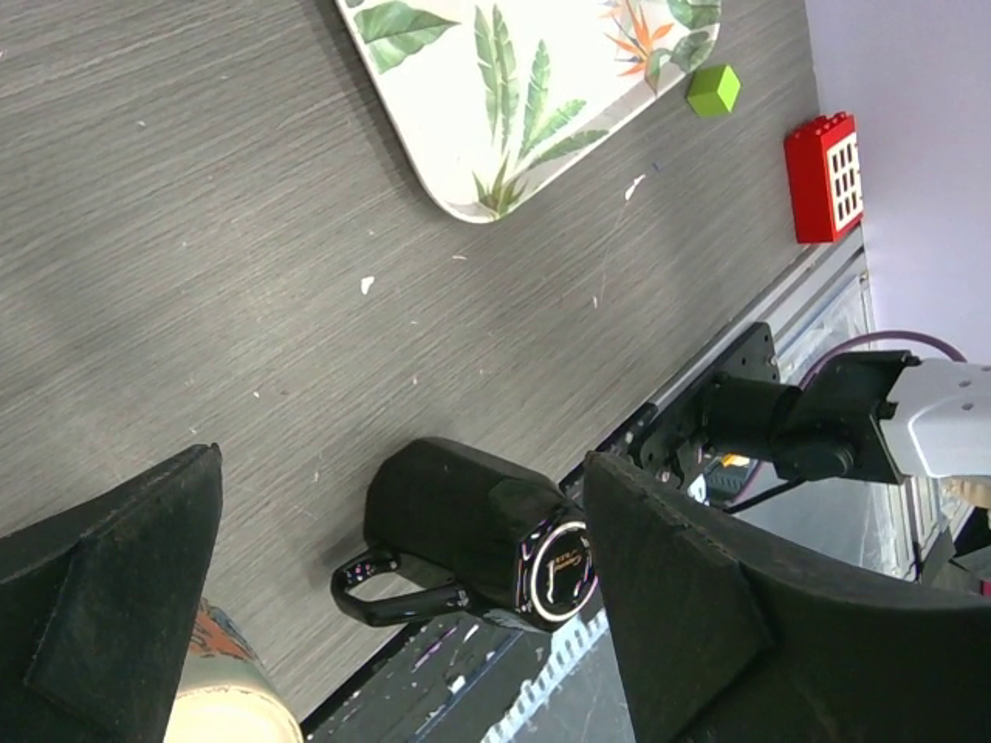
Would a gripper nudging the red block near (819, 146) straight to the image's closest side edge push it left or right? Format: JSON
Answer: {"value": "right"}
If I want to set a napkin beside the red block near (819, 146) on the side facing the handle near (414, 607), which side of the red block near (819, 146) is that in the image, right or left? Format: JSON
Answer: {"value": "left"}
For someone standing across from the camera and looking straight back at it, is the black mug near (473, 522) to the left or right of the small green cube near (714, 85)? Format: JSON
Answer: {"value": "right"}
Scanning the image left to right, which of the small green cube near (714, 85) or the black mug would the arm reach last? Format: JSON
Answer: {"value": "the small green cube"}
